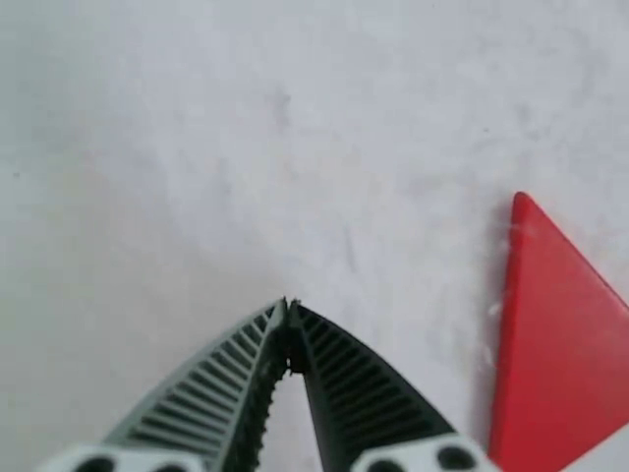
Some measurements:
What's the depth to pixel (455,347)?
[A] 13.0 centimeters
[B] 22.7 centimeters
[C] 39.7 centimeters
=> A
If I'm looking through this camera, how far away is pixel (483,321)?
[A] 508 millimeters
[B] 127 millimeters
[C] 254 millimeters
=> B
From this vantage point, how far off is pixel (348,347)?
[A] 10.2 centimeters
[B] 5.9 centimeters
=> A
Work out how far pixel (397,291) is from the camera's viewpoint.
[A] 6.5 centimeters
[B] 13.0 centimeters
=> B
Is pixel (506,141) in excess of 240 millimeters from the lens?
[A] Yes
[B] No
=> B
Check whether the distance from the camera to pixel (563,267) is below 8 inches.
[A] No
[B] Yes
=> B
